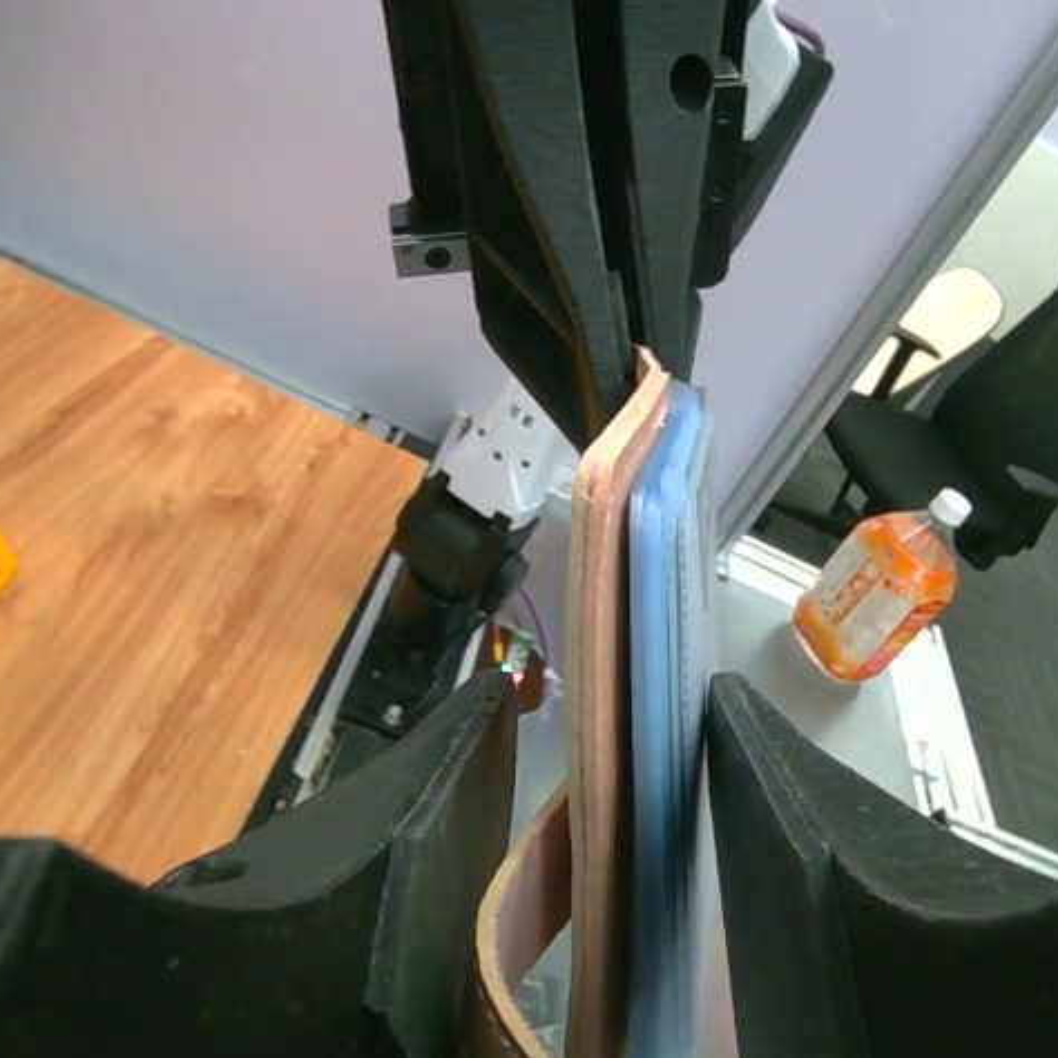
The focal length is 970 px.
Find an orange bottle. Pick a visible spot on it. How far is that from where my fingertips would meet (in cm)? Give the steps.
Where the fingertips would meet: pixel (601, 666), depth ≈ 14.9 cm
Orange bottle: pixel (882, 592), depth ≈ 85.7 cm
Ahead = object depth − fingertip depth = 85.7 − 14.9 = 70.8 cm
Right of the fingertips ≈ 24.6 cm
Down from the fingertips ≈ 2.3 cm
Straight-line distance = √(ahead² + right² + down²) = √(70.8² + 24.6² + 2.3²) = 75.0 cm
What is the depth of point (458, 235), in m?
0.218
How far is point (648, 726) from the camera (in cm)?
11.5
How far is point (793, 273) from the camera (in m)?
0.835
